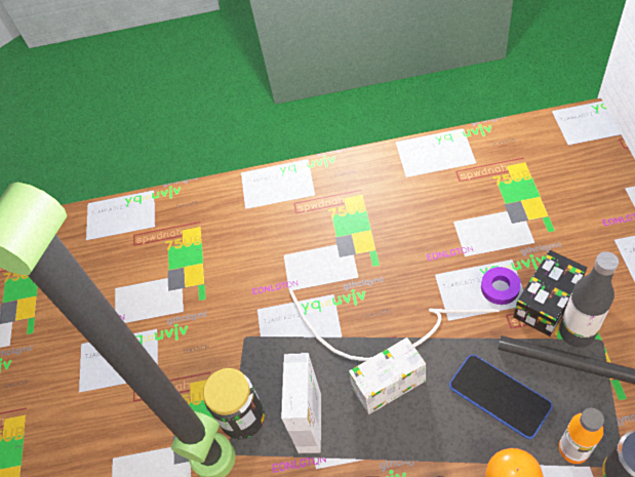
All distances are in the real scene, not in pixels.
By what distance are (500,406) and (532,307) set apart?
0.570ft

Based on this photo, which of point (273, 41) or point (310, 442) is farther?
point (273, 41)

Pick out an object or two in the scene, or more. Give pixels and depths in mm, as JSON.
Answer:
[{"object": "phone", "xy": [501, 396], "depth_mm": 1134}, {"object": "box", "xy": [302, 403], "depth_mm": 999}, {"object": "bottle", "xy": [589, 303], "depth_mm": 1058}]

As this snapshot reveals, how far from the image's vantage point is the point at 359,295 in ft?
4.202

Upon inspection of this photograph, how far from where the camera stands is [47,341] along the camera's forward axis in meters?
1.309

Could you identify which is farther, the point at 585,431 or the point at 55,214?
the point at 585,431

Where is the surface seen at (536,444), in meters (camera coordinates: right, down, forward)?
(0.345, 0.326, 1.093)

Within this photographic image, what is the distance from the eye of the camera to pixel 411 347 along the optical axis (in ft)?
3.708

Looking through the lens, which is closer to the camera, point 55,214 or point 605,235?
point 55,214

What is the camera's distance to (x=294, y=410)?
99.4 cm

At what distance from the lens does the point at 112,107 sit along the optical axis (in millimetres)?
2661

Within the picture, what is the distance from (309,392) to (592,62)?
196.3 cm

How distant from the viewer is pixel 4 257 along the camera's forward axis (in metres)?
0.573

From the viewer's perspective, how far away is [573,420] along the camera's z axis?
1003 mm

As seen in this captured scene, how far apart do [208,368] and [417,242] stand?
1.497 feet

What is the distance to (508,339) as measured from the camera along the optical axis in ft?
3.843

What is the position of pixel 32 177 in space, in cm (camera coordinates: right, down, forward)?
(-103.2, -21.9, 250.4)

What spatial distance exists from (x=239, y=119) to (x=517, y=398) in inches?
66.52
